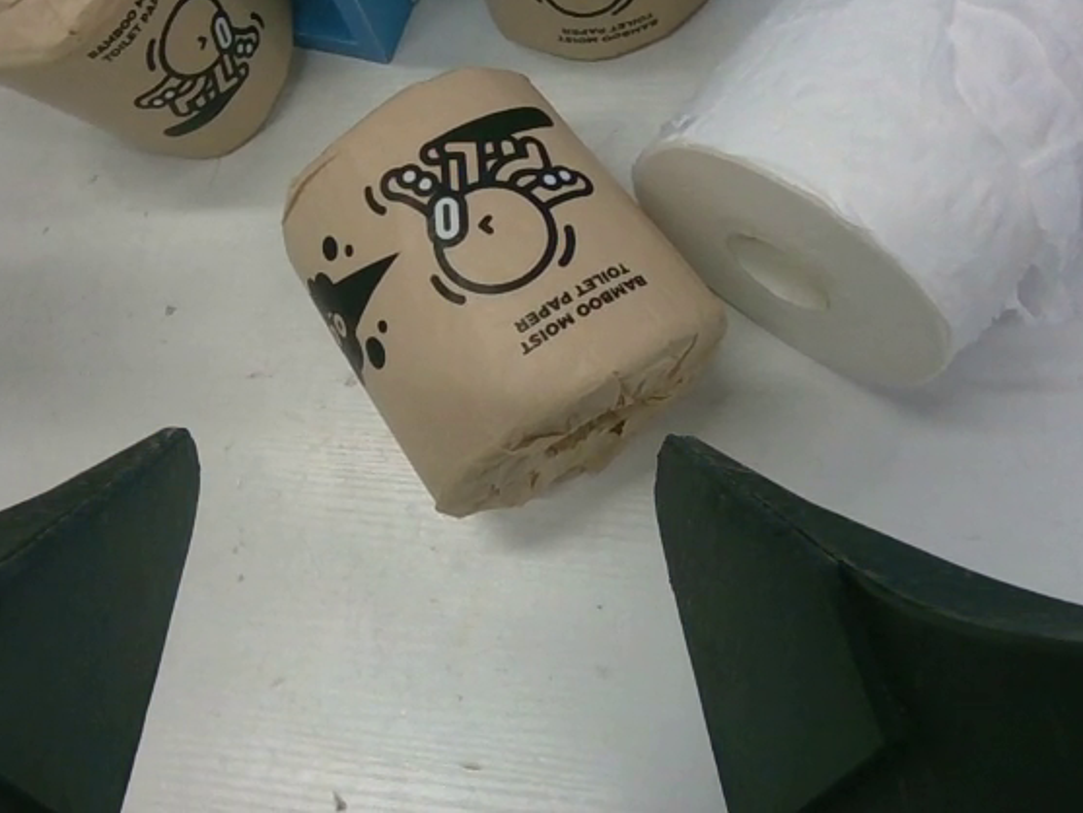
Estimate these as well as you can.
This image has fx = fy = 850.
[request] If the white roll at (873,166) were pushed directly away from the printed tan roll at (524,318), would it move to the left or right in the image?
A: right B: left
[reply] A
[request] From the viewpoint of someone facing the lens, which side is the white roll at (873,166) on when compared to the printed tan roll at (524,318), left or right?
A: left B: right
[reply] A
